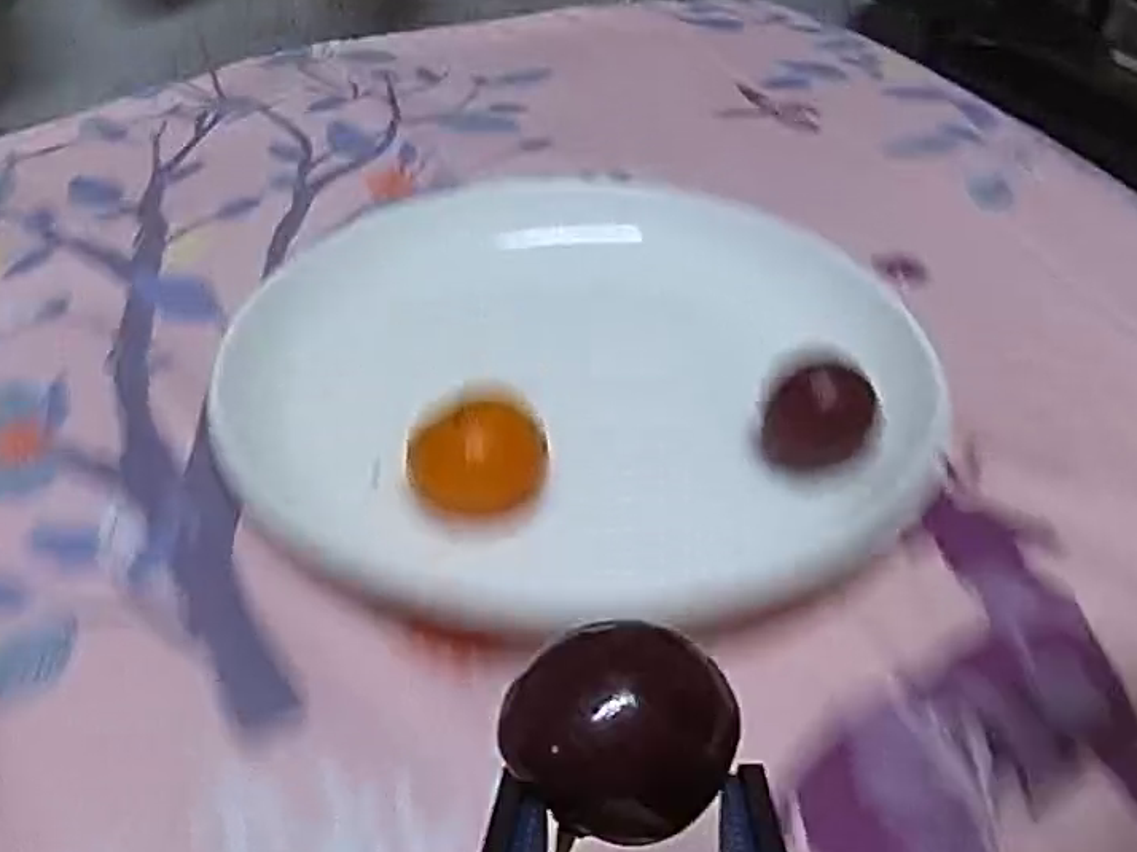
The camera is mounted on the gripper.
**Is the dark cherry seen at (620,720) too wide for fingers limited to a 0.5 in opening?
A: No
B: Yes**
B: Yes

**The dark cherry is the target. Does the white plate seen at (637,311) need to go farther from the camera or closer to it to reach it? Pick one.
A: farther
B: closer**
B: closer

